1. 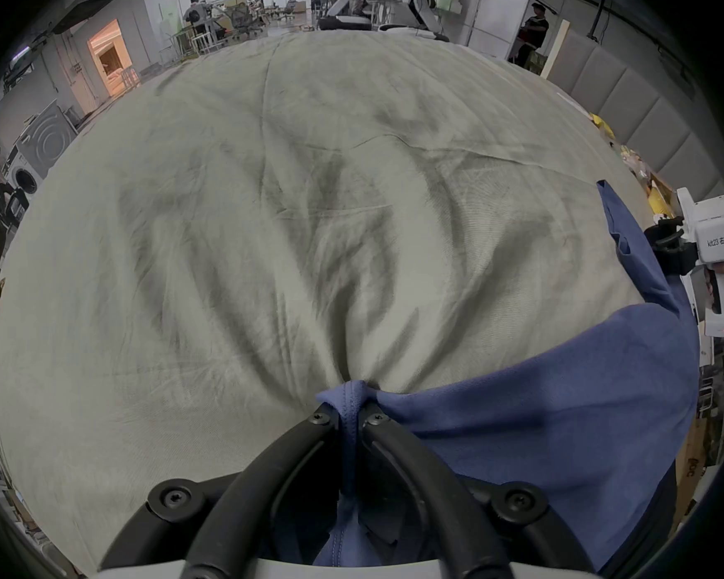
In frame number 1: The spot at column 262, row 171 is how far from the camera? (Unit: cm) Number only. 12
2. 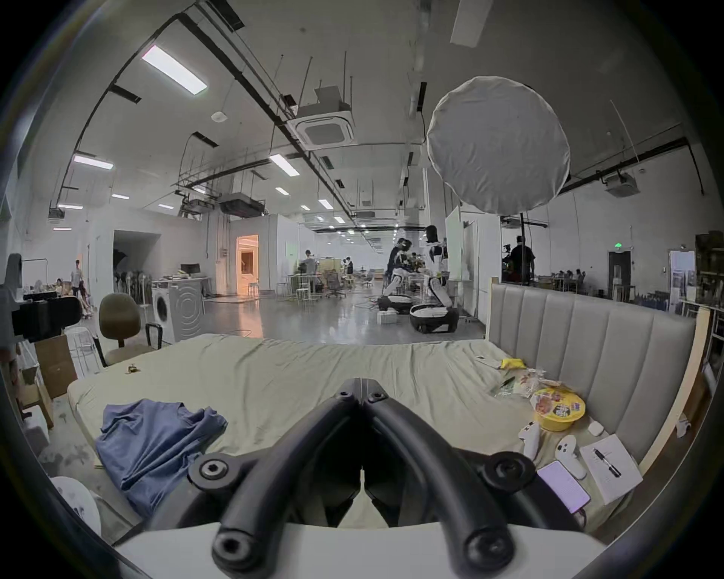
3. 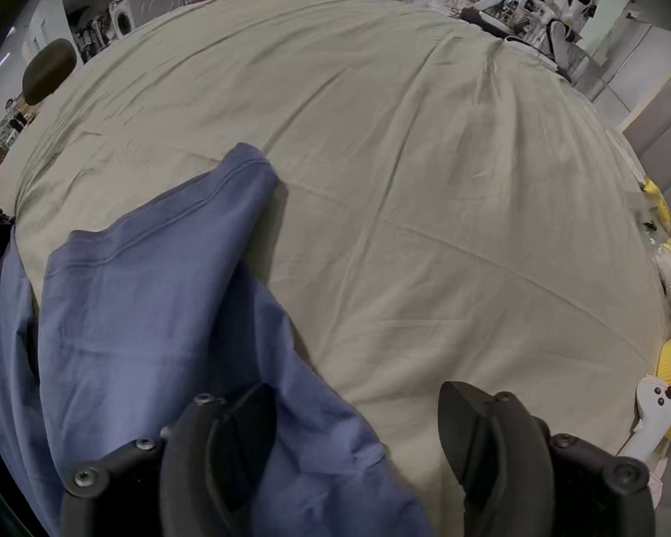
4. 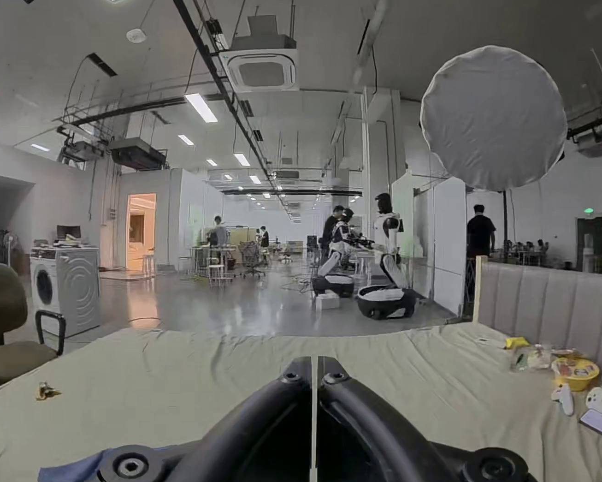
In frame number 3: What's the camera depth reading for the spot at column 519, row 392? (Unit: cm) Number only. 9
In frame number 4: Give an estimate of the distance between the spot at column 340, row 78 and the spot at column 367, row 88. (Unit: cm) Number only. 75
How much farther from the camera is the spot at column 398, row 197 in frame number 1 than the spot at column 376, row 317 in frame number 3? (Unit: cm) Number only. 2
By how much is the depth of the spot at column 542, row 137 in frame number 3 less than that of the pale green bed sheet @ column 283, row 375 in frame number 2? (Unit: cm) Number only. 64
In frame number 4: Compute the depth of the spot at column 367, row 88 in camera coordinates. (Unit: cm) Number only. 588
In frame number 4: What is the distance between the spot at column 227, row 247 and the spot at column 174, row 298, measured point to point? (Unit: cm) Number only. 237
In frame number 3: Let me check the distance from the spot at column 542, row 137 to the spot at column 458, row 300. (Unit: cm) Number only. 22
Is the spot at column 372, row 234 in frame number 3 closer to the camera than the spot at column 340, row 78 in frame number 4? yes
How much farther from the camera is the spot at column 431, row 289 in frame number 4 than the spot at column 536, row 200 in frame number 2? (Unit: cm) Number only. 273
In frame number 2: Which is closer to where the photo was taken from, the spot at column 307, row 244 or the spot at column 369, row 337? spot at column 369, row 337
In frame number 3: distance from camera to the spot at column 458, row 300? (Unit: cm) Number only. 10
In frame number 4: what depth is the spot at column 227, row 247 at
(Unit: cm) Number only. 632
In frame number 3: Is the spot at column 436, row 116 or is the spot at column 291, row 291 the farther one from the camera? spot at column 436, row 116
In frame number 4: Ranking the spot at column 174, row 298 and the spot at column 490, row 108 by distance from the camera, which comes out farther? spot at column 174, row 298
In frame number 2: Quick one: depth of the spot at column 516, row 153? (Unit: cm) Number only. 78
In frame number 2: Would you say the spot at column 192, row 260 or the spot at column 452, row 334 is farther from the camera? spot at column 192, row 260
